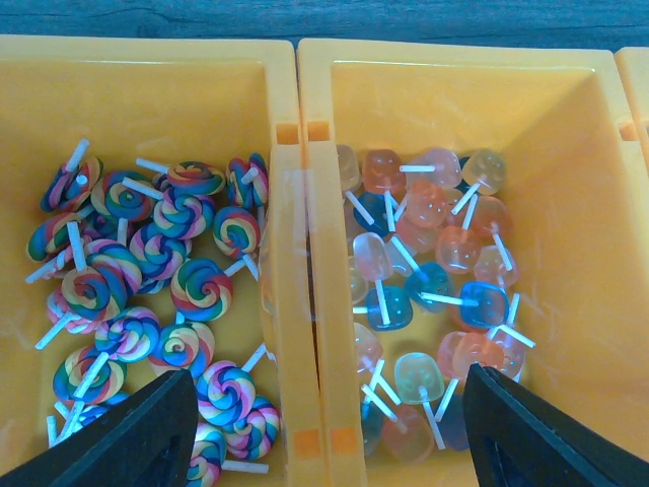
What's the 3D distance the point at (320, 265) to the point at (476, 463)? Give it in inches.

roughly 2.5 inches

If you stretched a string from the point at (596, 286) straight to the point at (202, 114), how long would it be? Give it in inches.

roughly 6.8 inches

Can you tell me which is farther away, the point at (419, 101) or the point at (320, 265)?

the point at (419, 101)

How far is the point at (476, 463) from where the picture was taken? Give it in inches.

roughly 3.5 inches

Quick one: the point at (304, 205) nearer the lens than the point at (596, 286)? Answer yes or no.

yes

